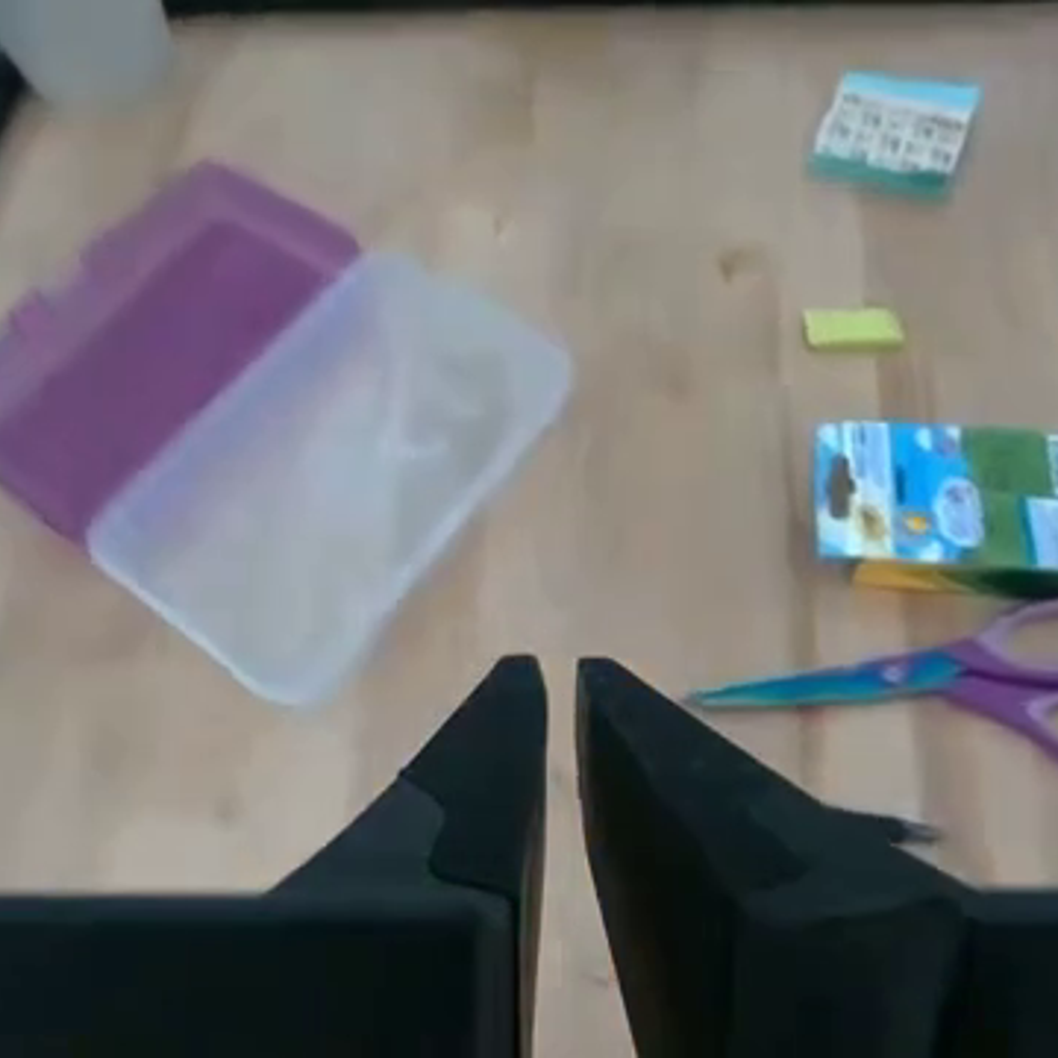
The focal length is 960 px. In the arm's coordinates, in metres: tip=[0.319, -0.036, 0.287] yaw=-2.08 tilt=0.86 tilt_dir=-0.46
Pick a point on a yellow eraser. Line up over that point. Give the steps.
Yellow eraser: pixel (841, 327)
Spot straight below the gripper: (547, 958)
Gap right in the picture ≈ 0.163 m
Gap up in the picture ≈ 0.293 m
Picture right, in the arm's axes = (cos(yaw), sin(yaw)) = (cos(-2.08), sin(-2.08)) = (-0.487, -0.873)
Picture up, in the arm's axes = (-sin(yaw), cos(yaw)) = (0.873, -0.487)
Move = gap right × picture right + gap up × picture up = 0.163 × (-0.487, -0.873) + 0.293 × (0.873, -0.487) = (0.176, -0.285) m
New position = tip + move = (0.319, -0.036) + (0.176, -0.285) = (0.495, -0.321) m
Length of the move = √(0.176² + (-0.285)²) = 0.335 m
Lined up already (within 0.02 m)? 0.335 ≥ 0.02, so no
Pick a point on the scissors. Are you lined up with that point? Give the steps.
Scissors: pixel (1012, 689)
Spot straight below the gripper: (547, 958)
Gap right in the picture ≈ 0.196 m
Gap up in the picture ≈ 0.098 m
Picture right, in the arm's axes = (cos(yaw), sin(yaw)) = (cos(-2.08), sin(-2.08)) = (-0.487, -0.873)
Picture up, in the arm's axes = (-sin(yaw), cos(yaw)) = (0.873, -0.487)
Move = gap right × picture right + gap up × picture up = 0.196 × (-0.487, -0.873) + 0.098 × (0.873, -0.487) = (-0.010, -0.219) m
New position = tip + move = (0.319, -0.036) + (-0.010, -0.219) = (0.309, -0.255) m
Length of the move = √((-0.010)² + (-0.219)²) = 0.219 m
Lined up (within 0.02 m)? 0.219 ≥ 0.02, so no
